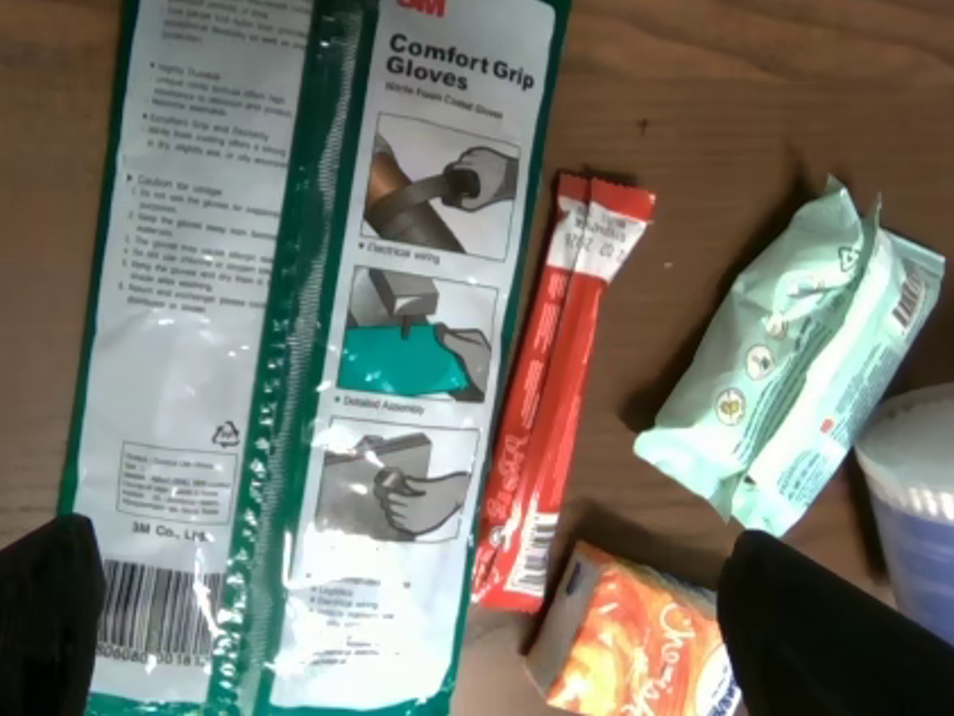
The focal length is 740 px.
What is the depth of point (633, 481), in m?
0.276
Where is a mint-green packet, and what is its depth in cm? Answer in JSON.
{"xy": [828, 307], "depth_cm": 25.8}
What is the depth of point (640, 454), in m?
0.268
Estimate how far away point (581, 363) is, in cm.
25.2
